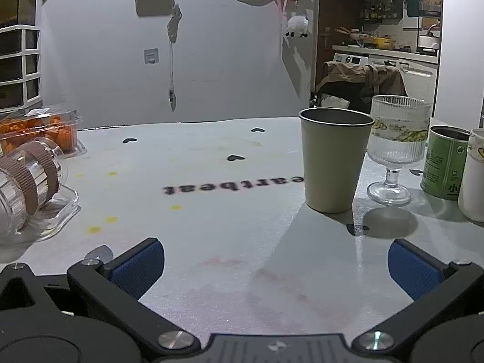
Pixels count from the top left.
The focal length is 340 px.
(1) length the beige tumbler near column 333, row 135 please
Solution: 12.4 centimeters
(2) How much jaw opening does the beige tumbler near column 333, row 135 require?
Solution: 6.5 centimeters
